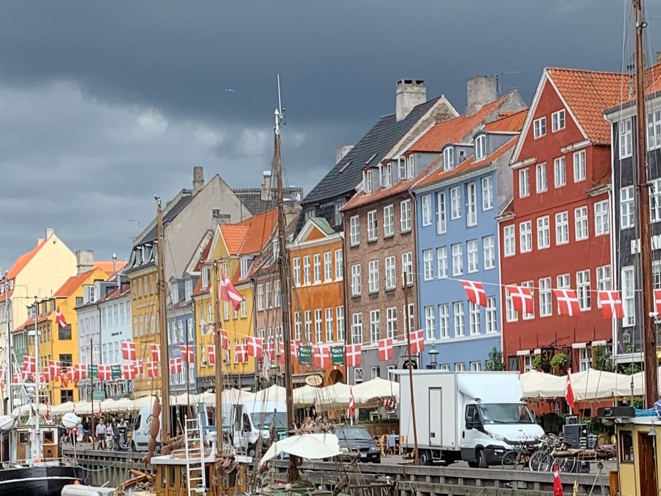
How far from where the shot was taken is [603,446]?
1875 inches

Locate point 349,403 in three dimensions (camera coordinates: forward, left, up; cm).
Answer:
(6878, -82, -663)

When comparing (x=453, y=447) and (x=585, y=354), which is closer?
(x=453, y=447)

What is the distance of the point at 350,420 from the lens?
76.4 metres

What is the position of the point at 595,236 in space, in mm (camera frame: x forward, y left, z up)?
(70843, -11776, 527)

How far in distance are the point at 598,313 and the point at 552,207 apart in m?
7.67

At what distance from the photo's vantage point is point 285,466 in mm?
68958

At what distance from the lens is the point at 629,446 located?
33115 millimetres

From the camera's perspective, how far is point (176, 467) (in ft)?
176

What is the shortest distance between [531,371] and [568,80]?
15.4 meters

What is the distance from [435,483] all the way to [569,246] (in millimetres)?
22514

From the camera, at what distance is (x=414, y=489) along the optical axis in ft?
180

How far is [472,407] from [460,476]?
590 centimetres

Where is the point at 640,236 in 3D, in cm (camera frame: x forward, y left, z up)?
(3874, -756, 29)

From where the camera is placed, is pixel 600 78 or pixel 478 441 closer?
pixel 478 441

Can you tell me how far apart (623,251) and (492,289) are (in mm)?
11980

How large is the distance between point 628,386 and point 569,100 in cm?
2455

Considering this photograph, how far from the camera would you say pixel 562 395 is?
191 feet

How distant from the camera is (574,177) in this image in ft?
239

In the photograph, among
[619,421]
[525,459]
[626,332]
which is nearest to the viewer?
[619,421]

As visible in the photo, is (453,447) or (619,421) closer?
(619,421)

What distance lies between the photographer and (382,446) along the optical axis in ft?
218

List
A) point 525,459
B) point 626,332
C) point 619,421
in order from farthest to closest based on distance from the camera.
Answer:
point 626,332, point 525,459, point 619,421
